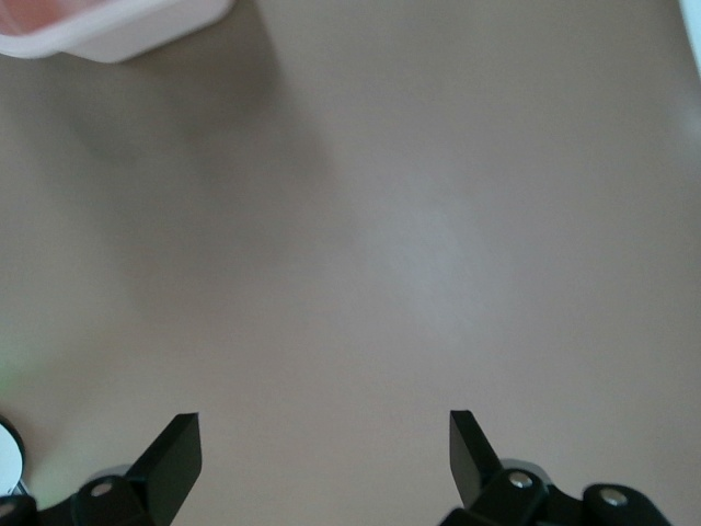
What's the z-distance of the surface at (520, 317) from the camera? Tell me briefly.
In camera coordinates, the surface at (520, 317) has a depth of 530 millimeters.
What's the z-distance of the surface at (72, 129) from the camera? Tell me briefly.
In camera coordinates, the surface at (72, 129) has a depth of 488 millimeters.
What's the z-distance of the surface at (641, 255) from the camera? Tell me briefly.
In camera coordinates, the surface at (641, 255) has a depth of 511 millimeters.
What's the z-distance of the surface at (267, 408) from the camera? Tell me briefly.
In camera coordinates, the surface at (267, 408) has a depth of 559 millimeters.
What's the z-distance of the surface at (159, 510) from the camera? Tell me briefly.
In camera coordinates, the surface at (159, 510) has a depth of 119 millimeters.
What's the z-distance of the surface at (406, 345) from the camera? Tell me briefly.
In camera coordinates, the surface at (406, 345) has a depth of 539 millimeters.
